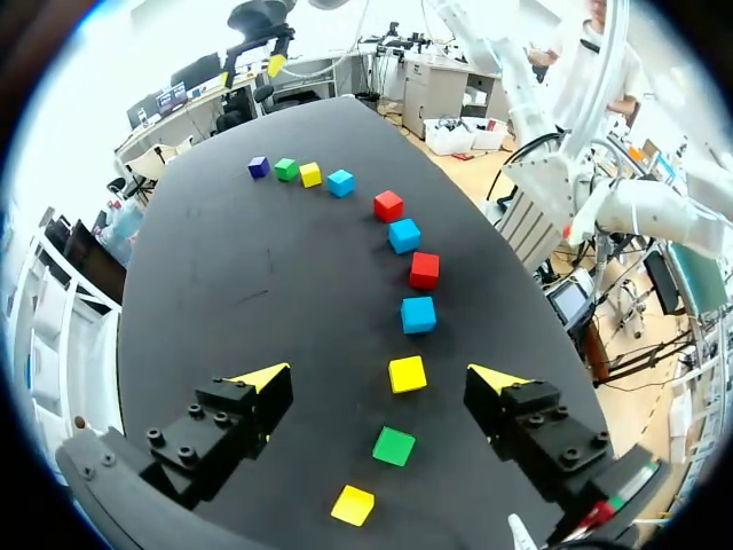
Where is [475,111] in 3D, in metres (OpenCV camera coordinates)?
(0.952, -1.639, 1.780)

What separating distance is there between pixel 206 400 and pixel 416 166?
1.520ft

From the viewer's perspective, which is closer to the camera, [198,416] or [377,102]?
[198,416]

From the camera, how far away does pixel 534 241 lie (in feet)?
1.84

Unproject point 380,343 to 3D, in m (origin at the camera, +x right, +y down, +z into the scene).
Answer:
(0.003, 0.069, 0.258)

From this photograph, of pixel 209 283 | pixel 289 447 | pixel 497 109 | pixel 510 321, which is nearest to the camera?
pixel 289 447

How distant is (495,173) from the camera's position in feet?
5.57

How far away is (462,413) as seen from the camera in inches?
8.58

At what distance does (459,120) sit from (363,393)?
225.8cm

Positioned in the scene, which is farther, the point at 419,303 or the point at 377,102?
the point at 377,102

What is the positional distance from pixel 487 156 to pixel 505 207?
130.4cm

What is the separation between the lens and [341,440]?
0.20 m

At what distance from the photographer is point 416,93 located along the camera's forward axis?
157.6cm

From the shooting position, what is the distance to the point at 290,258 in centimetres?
31.2

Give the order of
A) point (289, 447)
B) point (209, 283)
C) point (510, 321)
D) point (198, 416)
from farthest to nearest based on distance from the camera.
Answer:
1. point (209, 283)
2. point (510, 321)
3. point (289, 447)
4. point (198, 416)

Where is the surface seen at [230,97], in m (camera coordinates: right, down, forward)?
(-1.396, -1.732, 1.465)

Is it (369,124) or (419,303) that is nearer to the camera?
(419,303)

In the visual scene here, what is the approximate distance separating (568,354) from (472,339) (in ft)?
0.51

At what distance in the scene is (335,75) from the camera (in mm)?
1839

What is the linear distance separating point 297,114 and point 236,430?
0.79m

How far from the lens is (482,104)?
1.69 m

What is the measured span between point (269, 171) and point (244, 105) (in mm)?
2152

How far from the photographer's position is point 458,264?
1.021 ft
